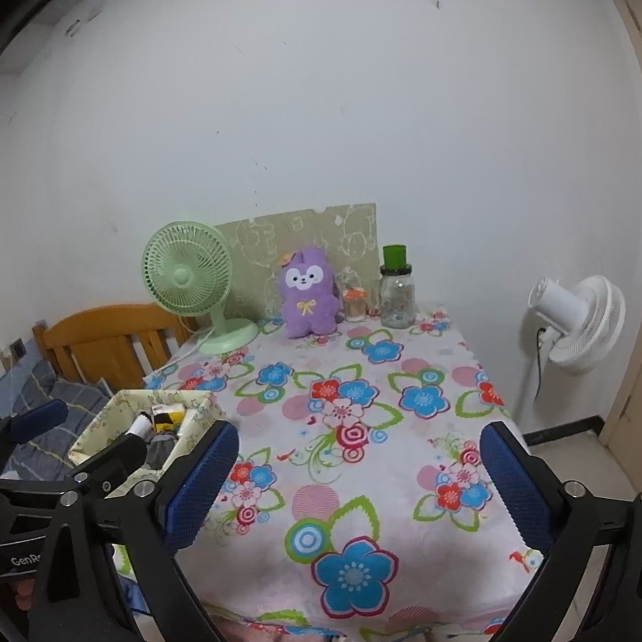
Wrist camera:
> Seen from the camera, does the pale yellow cartoon-print fabric bin at (x=126, y=405) appear farther or closer than the white floor fan?
Closer.
> Is the white floor fan to the left or right of the purple plush toy in the image?
Right.
> Is the pale yellow cartoon-print fabric bin at (x=126, y=405) positioned on the right or on the left of the purple plush toy, as seen in the image?
Left.
> Suppose the pale yellow cartoon-print fabric bin at (x=126, y=405) doesn't move. Would the purple plush toy have to travel farther from the camera or closer to the camera to reach it?
Closer.
> if the fingers only open to 90 millimeters, is the purple plush toy too wide for them? Write 1 for yes and 0 for no.
1
